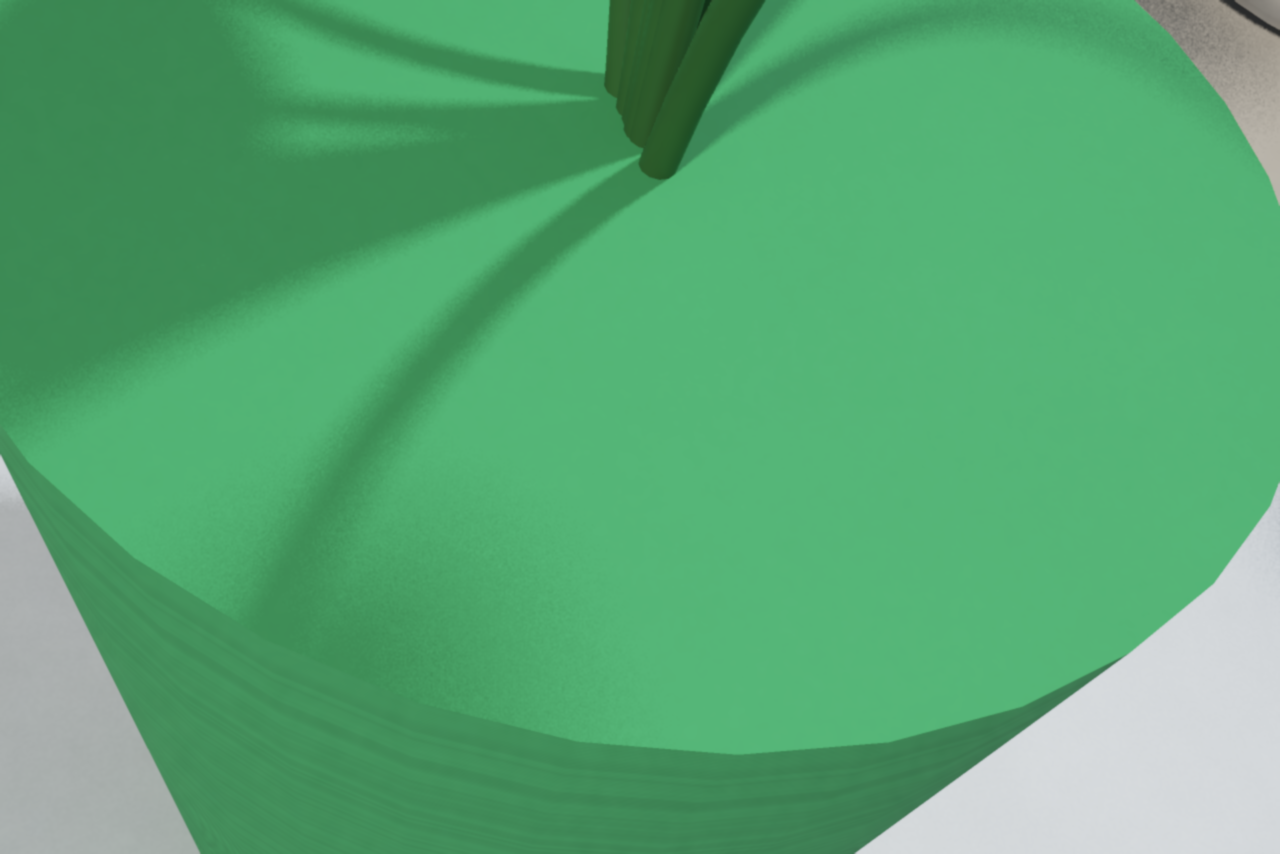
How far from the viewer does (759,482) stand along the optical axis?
144 millimetres

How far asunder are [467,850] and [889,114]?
0.09m

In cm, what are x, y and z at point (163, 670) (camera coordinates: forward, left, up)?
(15.1, 4.4, -2.2)

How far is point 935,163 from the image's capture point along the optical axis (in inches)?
6.91

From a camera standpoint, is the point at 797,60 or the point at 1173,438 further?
the point at 797,60

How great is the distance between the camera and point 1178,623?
0.31 metres

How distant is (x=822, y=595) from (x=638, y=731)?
2.1cm

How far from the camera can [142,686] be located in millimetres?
164

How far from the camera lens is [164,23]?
166mm

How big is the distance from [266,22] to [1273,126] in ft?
1.03

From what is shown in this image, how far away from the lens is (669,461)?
0.470 ft

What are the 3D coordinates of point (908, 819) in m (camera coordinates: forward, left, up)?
(0.272, -0.044, -0.065)

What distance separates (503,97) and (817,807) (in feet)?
0.25

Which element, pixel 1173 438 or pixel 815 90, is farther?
pixel 815 90

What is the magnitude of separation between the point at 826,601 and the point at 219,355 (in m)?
0.06

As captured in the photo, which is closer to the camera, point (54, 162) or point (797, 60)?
point (54, 162)

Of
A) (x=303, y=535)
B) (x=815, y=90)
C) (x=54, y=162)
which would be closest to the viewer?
(x=303, y=535)

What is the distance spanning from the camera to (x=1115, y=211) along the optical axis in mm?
176

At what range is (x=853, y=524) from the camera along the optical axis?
0.14 metres

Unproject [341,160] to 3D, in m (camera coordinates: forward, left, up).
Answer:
(0.159, 0.029, 0.026)

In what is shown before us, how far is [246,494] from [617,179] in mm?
53

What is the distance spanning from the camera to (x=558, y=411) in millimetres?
144

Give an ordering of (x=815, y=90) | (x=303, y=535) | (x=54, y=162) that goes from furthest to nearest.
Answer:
(x=815, y=90), (x=54, y=162), (x=303, y=535)
